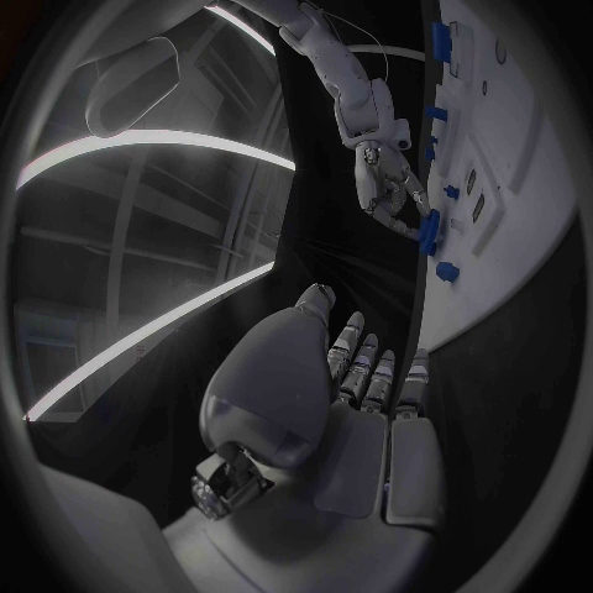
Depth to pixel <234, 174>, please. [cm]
222.8 centimetres
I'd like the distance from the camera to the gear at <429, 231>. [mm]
206 millimetres
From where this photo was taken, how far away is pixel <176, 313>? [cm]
120.6 centimetres
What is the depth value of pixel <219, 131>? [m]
1.819 metres
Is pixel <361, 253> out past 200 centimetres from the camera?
no
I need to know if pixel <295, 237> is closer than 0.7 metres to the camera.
no
